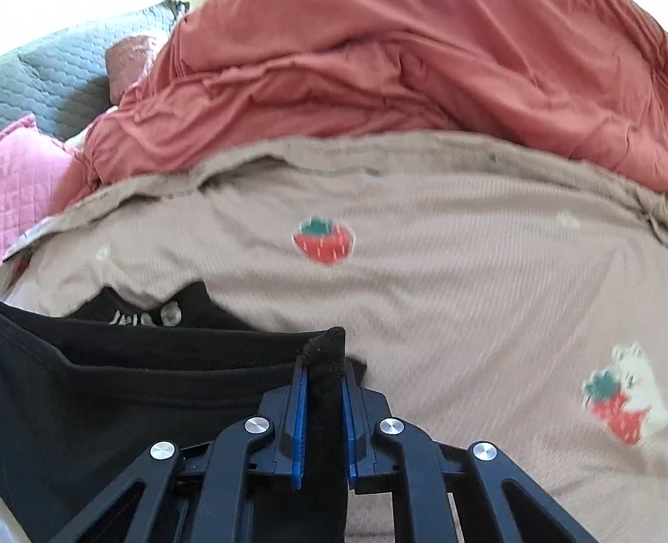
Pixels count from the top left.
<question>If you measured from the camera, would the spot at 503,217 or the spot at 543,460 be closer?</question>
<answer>the spot at 543,460</answer>
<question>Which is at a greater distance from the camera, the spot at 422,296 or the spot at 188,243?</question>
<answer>the spot at 188,243</answer>
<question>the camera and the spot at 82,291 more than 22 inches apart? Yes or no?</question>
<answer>no</answer>
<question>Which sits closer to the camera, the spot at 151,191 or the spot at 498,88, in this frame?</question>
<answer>the spot at 498,88</answer>
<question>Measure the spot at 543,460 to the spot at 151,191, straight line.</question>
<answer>21.1 inches</answer>
